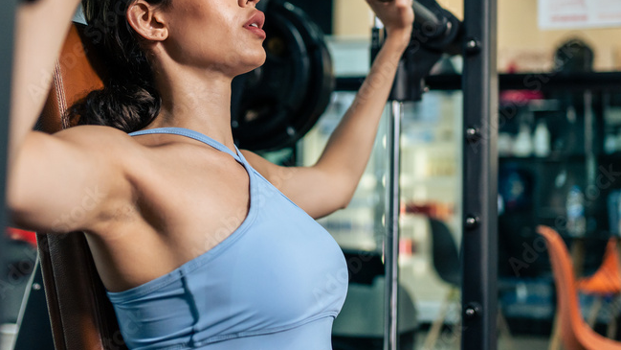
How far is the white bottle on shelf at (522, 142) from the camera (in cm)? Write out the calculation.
Edges: (522, 123), (522, 157)
Real span ≈ 22.9 cm
Span in the image = 157 − 123 = 34 px
Focal length ≈ 760 px
Distance from the camera = focal length × real span / span in the image = 760 × 22.9 / 34 = 511.9 cm
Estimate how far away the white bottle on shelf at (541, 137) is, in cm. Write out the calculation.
Edges: (541, 121), (541, 157)
Real span ≈ 24.7 cm
Span in the image = 157 − 121 = 36 px
Distance from the camera = focal length × real span / span in the image = 760 × 24.7 / 36 = 521.4 cm
